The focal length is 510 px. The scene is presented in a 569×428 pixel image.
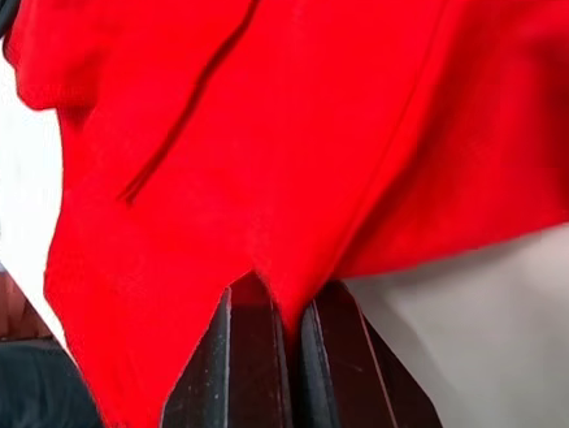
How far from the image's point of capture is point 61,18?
0.434ft

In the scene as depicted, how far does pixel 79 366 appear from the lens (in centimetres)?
14.8

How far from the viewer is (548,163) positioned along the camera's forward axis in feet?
0.265

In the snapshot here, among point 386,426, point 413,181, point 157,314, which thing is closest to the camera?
point 386,426

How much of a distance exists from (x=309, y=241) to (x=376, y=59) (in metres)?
0.029

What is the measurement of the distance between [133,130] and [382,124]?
78 millimetres

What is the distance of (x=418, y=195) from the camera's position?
8.2cm

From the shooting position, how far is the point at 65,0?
0.130 metres

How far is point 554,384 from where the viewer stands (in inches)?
3.50

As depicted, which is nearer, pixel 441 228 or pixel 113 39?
pixel 441 228

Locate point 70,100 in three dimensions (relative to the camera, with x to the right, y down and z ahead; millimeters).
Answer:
(-64, -34, 148)

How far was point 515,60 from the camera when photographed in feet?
0.247

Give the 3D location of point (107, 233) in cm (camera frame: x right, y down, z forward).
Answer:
(-5.1, 0.6, 14.2)

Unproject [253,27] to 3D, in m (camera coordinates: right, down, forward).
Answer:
(-0.007, -0.040, 0.112)

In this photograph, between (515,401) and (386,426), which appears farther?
(515,401)

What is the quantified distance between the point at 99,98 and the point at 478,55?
0.108m

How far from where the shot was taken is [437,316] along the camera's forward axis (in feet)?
0.315

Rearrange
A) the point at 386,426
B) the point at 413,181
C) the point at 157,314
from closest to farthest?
the point at 386,426
the point at 413,181
the point at 157,314

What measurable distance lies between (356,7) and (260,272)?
43mm

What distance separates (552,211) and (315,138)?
0.040 metres

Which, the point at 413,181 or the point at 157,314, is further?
the point at 157,314

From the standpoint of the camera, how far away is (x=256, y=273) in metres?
0.081
